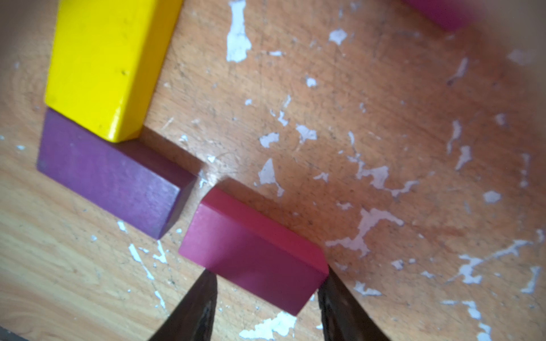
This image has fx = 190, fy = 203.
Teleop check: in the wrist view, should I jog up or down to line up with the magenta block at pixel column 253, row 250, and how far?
Up 2 cm
